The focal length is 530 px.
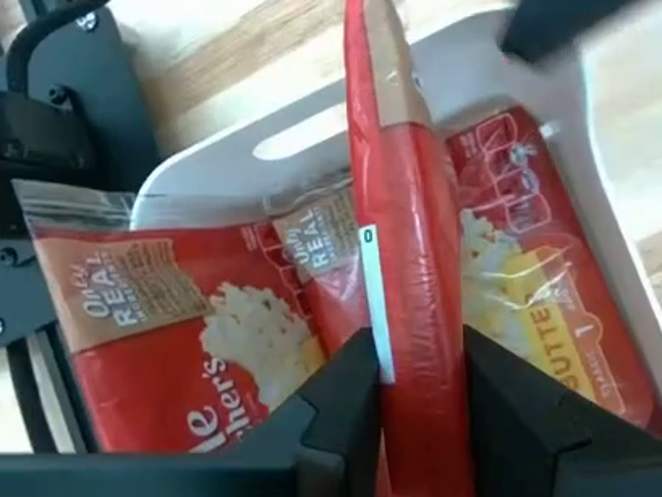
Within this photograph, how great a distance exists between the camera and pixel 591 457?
54 millimetres

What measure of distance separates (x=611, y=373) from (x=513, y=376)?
12.6 centimetres

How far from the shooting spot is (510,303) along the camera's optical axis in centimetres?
18.7

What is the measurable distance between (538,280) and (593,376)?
0.127ft

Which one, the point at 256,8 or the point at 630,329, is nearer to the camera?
the point at 630,329

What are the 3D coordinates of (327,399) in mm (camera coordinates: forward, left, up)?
(72, 0, -21)

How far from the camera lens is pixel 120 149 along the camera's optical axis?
239mm

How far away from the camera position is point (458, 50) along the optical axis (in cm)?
14.7

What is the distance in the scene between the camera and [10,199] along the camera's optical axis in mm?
198

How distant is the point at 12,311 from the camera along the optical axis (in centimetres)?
24.9

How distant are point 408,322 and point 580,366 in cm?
12.4

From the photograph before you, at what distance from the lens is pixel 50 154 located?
0.697 ft

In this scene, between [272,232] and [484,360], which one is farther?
[272,232]

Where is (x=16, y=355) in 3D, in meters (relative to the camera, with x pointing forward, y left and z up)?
(0.266, 0.155, -0.053)

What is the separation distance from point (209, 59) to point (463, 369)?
0.227m

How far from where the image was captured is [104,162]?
0.240m

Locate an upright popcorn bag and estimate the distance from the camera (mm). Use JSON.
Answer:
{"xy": [398, 269], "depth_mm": 88}

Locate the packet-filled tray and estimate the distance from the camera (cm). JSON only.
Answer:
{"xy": [534, 211], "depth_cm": 18.5}

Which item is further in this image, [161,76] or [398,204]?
[161,76]
